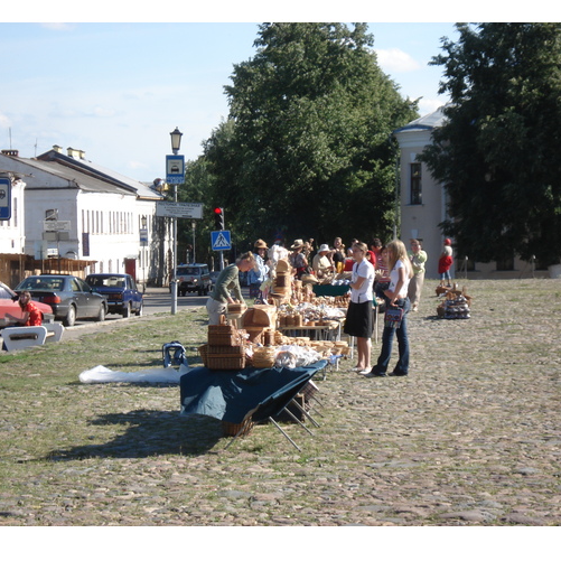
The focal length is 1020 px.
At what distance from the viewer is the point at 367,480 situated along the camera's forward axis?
315 inches

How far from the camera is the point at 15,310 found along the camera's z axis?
90.0ft

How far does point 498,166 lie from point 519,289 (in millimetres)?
13569

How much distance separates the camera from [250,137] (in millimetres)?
55413

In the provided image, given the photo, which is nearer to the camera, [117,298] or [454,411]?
[454,411]

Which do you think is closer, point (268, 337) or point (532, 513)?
point (532, 513)

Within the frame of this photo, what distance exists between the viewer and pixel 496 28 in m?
49.3

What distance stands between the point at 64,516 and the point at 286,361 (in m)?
3.55

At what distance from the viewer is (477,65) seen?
5115 centimetres

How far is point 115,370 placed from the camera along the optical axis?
15.9 metres

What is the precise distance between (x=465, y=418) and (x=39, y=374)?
7.50 meters

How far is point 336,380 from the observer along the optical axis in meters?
14.0

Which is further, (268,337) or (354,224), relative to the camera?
(354,224)

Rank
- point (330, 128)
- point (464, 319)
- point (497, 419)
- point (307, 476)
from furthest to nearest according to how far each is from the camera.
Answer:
point (330, 128), point (464, 319), point (497, 419), point (307, 476)

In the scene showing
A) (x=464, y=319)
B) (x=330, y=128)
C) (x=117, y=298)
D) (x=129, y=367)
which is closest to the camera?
(x=129, y=367)

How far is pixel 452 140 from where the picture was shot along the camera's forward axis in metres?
52.1

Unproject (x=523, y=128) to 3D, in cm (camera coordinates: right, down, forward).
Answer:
(1134, -711, 4740)

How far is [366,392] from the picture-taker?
1291 centimetres

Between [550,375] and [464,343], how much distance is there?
4879 millimetres

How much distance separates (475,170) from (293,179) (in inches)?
375

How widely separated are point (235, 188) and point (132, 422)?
5184cm

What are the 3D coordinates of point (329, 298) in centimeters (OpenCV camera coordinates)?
(92, 33, 1895)

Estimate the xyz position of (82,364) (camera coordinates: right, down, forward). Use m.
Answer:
(-3.32, 1.41, 17.02)
